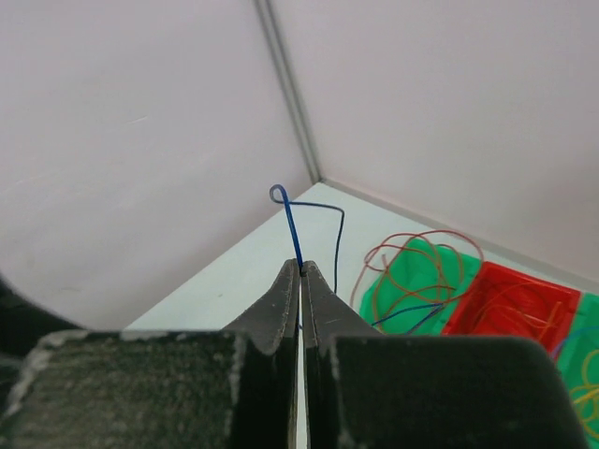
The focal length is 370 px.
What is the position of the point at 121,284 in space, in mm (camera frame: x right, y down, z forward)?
(-380, 121, 757)

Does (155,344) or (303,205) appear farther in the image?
(303,205)

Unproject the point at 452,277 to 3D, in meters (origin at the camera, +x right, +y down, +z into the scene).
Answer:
(0.225, 0.076, 0.552)

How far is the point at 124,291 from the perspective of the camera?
2.510 ft

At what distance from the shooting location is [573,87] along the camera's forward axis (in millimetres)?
419

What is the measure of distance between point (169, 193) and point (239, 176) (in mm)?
162

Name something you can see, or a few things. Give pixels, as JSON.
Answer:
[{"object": "thin blue cable", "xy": [291, 224]}]

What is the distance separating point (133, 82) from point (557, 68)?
25.01 inches

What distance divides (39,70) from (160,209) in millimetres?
303

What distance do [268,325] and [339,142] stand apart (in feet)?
2.58

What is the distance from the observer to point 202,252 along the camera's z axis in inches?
33.56

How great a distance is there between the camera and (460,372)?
0.03 metres

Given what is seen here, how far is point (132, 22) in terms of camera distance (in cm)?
60.2

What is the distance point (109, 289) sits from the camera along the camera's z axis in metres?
0.74

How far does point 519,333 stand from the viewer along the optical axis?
0.51 m

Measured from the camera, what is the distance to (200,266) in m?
0.86

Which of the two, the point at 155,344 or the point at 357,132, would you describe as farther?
the point at 357,132

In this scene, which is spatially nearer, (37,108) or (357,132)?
(37,108)
